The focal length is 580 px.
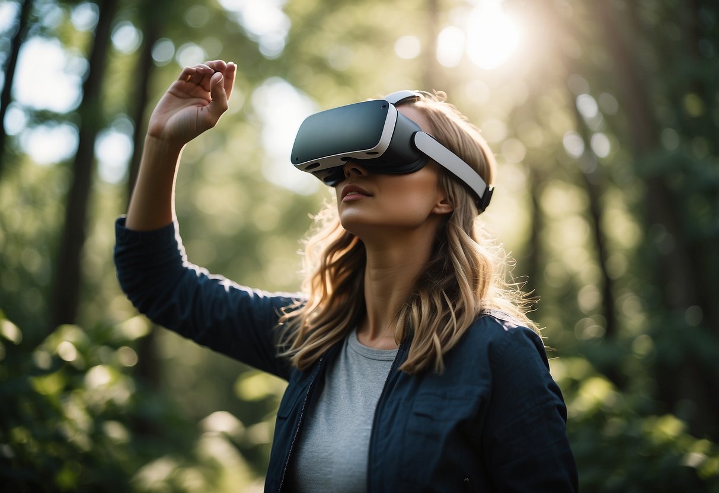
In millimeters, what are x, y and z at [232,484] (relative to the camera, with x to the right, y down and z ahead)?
(-1232, 2300, 5566)

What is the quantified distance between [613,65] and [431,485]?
7019 mm

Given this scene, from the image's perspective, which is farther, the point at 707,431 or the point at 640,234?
the point at 640,234

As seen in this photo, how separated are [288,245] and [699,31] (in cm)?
1406

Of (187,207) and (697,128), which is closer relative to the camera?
(697,128)

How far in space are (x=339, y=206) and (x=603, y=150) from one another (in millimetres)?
11594

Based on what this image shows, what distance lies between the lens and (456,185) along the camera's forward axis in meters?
2.10

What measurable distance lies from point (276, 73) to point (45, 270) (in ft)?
17.7

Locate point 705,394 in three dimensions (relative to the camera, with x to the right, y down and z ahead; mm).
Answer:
(3975, 1708, 6625)

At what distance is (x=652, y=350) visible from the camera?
7004 mm

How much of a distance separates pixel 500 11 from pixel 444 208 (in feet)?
26.1

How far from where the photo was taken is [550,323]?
1569 cm

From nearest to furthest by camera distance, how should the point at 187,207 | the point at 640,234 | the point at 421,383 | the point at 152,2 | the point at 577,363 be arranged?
the point at 421,383, the point at 577,363, the point at 152,2, the point at 640,234, the point at 187,207

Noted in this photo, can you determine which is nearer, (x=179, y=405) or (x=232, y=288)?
(x=232, y=288)

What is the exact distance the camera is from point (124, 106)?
9.08 meters

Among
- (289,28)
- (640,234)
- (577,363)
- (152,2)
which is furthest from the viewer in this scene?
(640,234)

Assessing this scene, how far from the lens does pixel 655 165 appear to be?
649cm

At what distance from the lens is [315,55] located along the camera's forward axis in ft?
32.6

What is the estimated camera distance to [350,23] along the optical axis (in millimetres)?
10406

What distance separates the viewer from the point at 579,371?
5414mm

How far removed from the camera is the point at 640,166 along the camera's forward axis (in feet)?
21.9

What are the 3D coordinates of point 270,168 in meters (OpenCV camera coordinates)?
(-2.68, -2.35, 17.34)

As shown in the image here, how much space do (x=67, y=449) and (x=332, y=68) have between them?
801 centimetres
